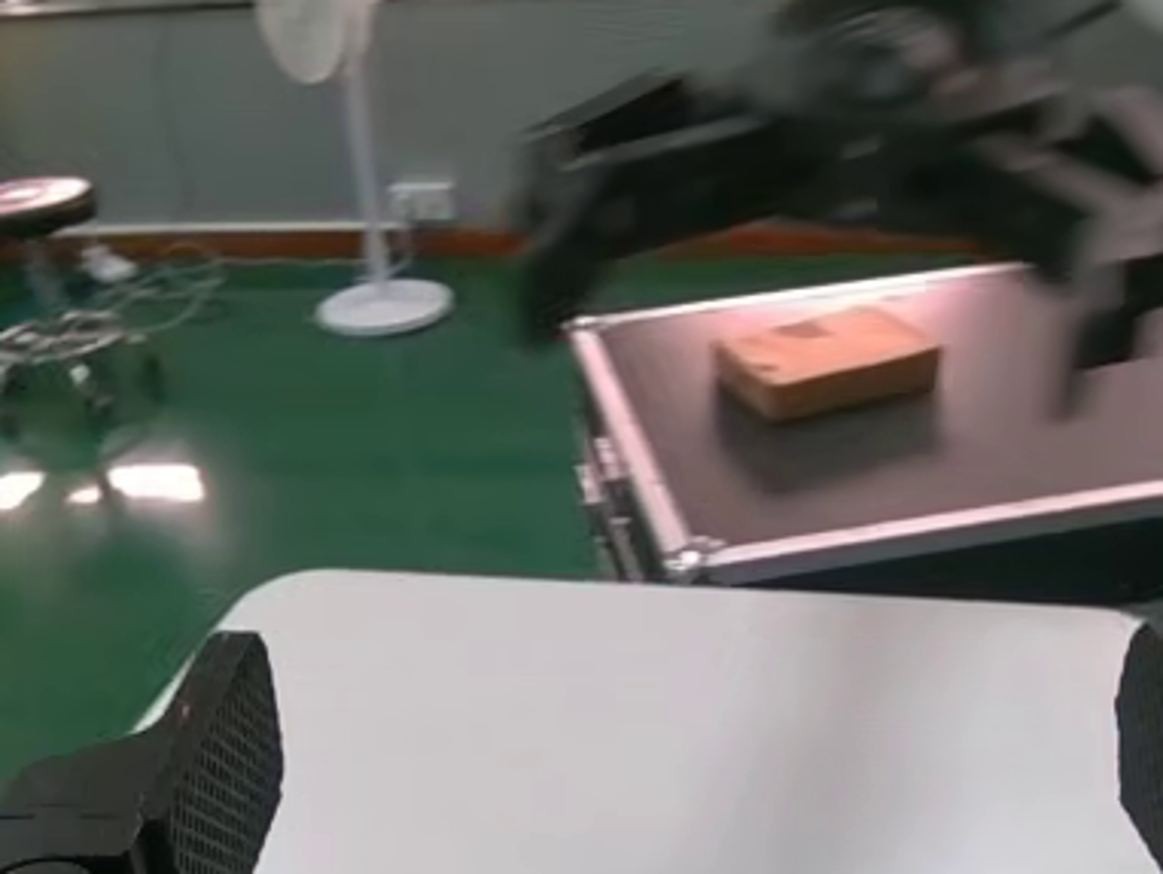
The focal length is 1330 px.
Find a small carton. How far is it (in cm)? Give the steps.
Position in the image: (826, 360)
Endpoints: (725, 388), (932, 340)
Apparent size = √((932 − 725)² + (388 − 340)²) = 212 px
Physical size ≈ 26.0 cm
Depth = focal length × physical size / apparent size = 1330 × 26.0 / 212 = 163.1 cm
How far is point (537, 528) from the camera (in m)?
2.32
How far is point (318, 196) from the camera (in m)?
3.30
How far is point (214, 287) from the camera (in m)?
3.25
